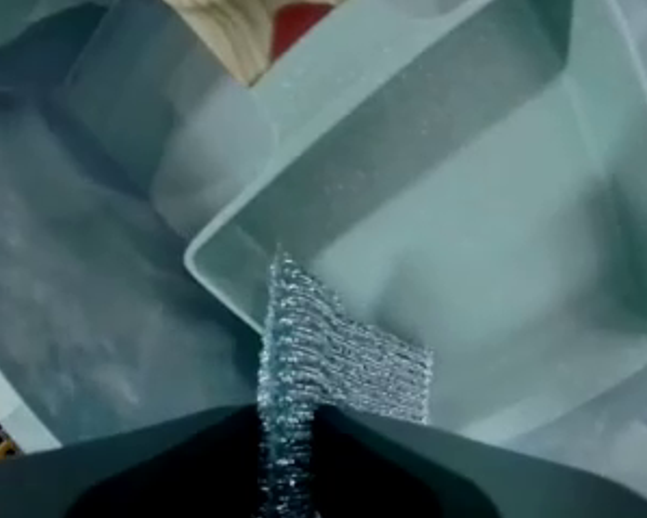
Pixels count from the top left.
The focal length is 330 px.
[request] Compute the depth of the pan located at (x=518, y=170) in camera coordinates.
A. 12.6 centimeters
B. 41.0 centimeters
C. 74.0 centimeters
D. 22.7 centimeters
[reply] A. 12.6 centimeters
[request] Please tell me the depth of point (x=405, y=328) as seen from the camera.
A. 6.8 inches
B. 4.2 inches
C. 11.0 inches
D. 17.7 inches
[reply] A. 6.8 inches
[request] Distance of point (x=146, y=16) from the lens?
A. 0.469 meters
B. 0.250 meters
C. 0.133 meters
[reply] C. 0.133 meters
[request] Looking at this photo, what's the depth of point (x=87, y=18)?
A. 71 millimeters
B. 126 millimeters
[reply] B. 126 millimeters
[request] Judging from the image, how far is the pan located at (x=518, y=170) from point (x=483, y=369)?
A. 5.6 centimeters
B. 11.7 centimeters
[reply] B. 11.7 centimeters
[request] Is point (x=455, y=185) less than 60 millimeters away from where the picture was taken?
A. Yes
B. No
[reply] B. No
